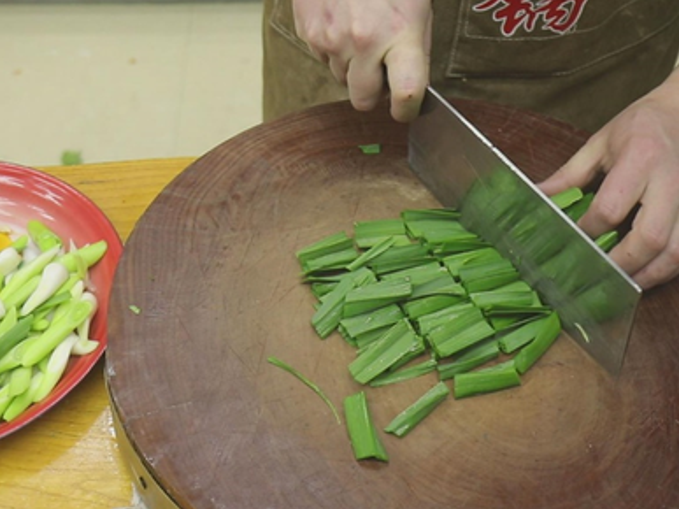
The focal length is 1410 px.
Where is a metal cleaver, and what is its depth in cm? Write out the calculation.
Position in the image: (527, 229)
Edges: (421, 109), (628, 337)
Size in the image = sqrt((628 - 421)^2 + (337 - 109)^2) = 308 px
True size: about 20.6 cm
Distance = focal length * true size / size in the image = 1410 * 20.6 / 308 = 94.3 cm
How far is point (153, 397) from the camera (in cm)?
89.1
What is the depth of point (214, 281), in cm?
95.9
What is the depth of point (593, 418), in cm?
88.7
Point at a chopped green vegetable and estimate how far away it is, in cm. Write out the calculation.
Position in the image: (306, 383)
Edges: (269, 357), (339, 416)
Size in the image = sqrt((339 - 269)^2 + (416 - 357)^2) = 92 px
True size: about 6.0 cm
Distance = focal length * true size / size in the image = 1410 * 6.0 / 92 = 92.0 cm
